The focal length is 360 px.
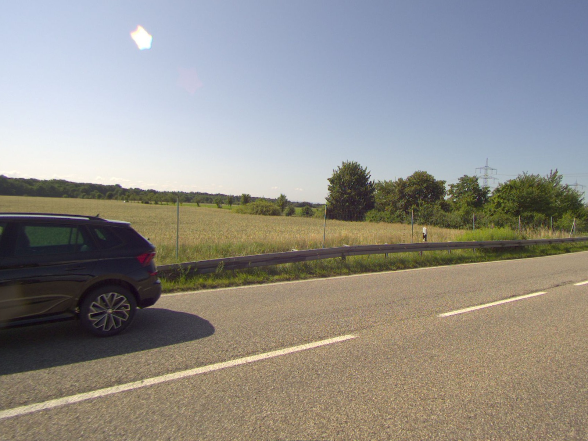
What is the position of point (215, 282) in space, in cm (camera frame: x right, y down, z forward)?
(-121, 92, 566)

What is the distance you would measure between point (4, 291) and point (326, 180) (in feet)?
192

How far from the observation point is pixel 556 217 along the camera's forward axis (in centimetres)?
4541

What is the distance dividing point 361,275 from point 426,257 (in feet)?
14.2

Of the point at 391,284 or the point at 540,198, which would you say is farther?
the point at 540,198

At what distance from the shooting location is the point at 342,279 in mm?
9466

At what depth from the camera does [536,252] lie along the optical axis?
18.0 meters

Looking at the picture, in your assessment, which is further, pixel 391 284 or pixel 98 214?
pixel 98 214

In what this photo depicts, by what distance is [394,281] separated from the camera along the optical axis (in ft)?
30.1

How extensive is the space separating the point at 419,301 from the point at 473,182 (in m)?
59.2

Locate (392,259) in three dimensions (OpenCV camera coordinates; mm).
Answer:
(3352, 1267, 12140)

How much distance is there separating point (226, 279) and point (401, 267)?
754cm

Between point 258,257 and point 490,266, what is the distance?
8.39 m

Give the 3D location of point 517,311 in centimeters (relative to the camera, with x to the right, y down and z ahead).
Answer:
(403, 157, 634)

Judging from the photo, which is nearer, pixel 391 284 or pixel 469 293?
pixel 469 293

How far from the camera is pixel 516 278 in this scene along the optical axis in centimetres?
973

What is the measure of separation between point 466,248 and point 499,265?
142 inches

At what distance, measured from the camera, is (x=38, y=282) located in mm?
4373

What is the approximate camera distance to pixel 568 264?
13.1 m

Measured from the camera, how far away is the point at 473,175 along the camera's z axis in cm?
6120

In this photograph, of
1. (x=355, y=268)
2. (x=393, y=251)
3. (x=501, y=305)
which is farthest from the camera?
(x=393, y=251)

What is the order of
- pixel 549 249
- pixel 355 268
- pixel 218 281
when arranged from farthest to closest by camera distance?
pixel 549 249 > pixel 355 268 > pixel 218 281

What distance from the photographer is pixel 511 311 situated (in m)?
6.30
